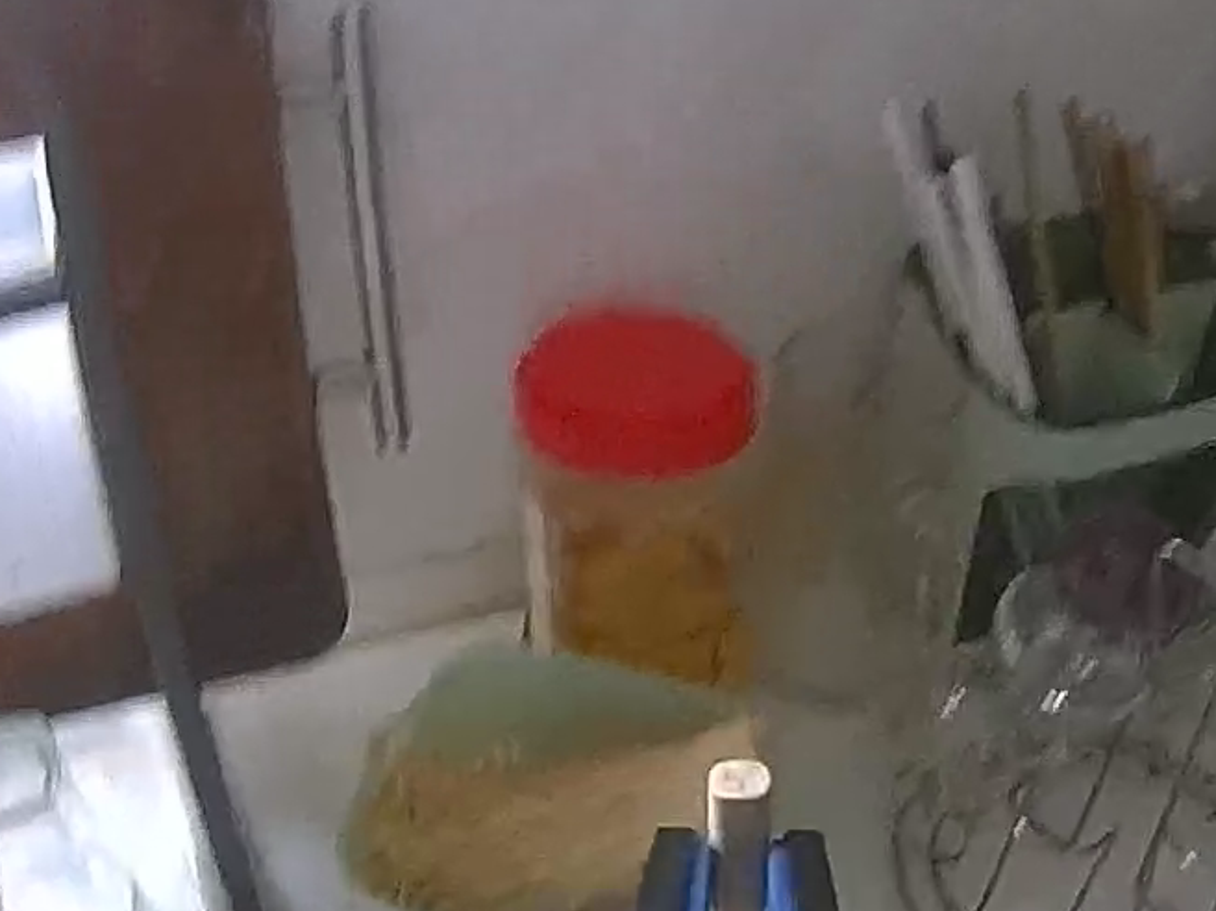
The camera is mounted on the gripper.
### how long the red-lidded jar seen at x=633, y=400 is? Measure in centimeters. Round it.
14

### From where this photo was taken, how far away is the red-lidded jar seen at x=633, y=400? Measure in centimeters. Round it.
49

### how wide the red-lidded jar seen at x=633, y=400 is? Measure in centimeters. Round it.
8

